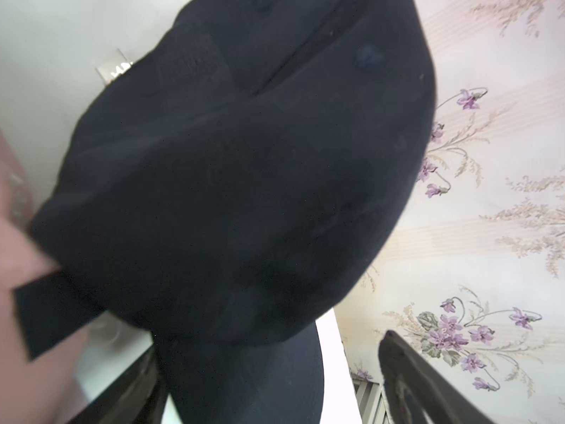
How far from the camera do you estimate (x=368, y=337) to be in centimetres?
37.2

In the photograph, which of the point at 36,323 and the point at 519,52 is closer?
the point at 36,323

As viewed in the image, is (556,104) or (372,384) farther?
(372,384)

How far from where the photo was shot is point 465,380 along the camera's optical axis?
1.019 ft

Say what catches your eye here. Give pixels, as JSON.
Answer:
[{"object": "navy cap", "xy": [239, 184]}]

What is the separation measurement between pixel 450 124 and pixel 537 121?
70 mm

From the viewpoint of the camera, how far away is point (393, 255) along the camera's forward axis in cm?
33.1

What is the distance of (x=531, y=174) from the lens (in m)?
0.243

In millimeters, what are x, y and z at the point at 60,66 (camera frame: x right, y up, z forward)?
(-115, 70, 121)

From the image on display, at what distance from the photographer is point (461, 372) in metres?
0.311

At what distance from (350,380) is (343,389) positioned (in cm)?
2.0

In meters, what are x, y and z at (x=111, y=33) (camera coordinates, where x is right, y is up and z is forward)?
(-0.105, 0.103, 0.144)

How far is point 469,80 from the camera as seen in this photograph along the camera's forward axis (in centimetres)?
25.5

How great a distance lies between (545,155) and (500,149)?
0.034 meters

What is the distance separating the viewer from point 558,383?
10.31 inches

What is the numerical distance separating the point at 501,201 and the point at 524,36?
150mm

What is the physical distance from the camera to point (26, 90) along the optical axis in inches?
4.30
